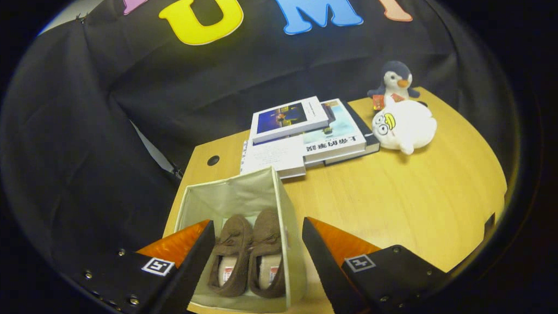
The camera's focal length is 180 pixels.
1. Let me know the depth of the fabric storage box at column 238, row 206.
37.9 centimetres
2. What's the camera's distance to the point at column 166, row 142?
79.9 centimetres
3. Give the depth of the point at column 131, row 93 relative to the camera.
57.5 centimetres
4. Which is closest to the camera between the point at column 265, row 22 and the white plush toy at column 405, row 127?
the white plush toy at column 405, row 127
